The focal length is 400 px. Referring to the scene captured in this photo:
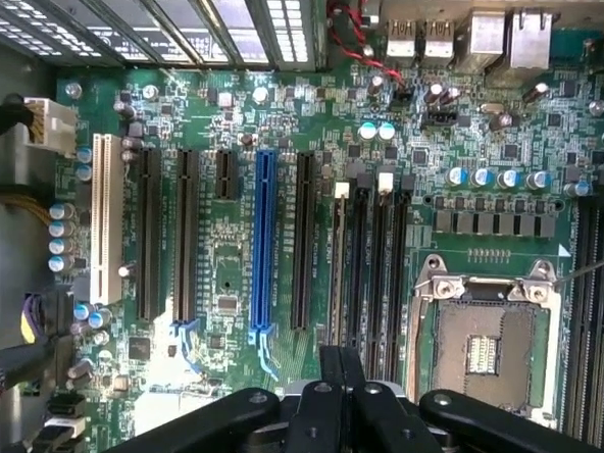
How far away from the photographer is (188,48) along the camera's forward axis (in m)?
0.190

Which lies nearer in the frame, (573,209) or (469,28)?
(469,28)

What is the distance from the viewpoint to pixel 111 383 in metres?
0.219

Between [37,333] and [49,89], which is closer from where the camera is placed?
[37,333]

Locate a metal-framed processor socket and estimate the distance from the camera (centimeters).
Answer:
[482,343], 20.4 centimeters

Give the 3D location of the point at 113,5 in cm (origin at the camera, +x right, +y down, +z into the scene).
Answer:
(-7.1, -8.3, 15.2)

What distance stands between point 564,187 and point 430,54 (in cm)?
9.6

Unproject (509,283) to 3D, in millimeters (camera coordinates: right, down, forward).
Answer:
(106, 29, 201)

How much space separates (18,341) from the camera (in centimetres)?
20.5

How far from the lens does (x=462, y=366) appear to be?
20.5 cm

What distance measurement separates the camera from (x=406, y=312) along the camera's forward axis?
0.679 ft

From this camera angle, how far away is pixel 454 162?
0.204m

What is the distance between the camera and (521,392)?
20.4cm

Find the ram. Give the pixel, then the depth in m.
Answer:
(336,271), 0.209 m

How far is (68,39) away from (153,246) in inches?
4.03

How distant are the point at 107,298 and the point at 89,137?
0.282 feet

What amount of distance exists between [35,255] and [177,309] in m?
0.080

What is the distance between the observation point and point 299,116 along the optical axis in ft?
0.686

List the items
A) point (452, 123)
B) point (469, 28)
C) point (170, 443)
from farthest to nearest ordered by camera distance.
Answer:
1. point (452, 123)
2. point (469, 28)
3. point (170, 443)
